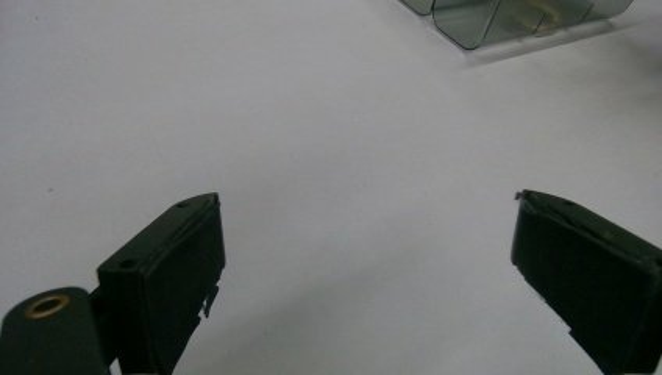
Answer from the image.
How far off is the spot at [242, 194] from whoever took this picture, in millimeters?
168
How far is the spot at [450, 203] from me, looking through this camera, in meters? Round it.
0.17
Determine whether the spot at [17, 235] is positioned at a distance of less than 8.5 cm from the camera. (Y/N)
N
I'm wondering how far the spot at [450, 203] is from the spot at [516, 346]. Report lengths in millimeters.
69
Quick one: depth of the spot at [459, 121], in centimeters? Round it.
21
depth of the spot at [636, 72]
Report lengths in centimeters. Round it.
27
